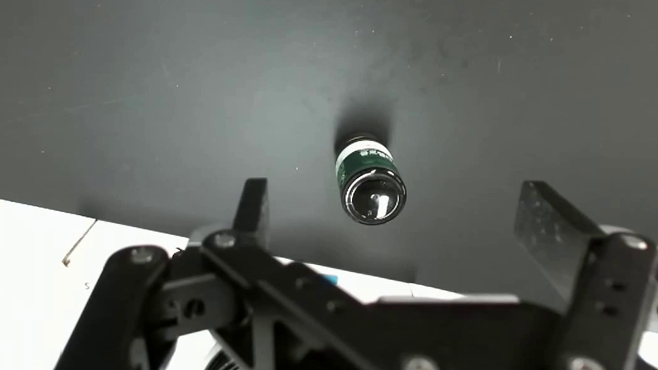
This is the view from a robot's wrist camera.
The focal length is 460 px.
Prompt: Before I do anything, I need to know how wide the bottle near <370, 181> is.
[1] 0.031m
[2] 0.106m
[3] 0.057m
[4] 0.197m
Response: [3]

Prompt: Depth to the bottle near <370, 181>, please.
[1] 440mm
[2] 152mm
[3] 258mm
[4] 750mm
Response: [1]

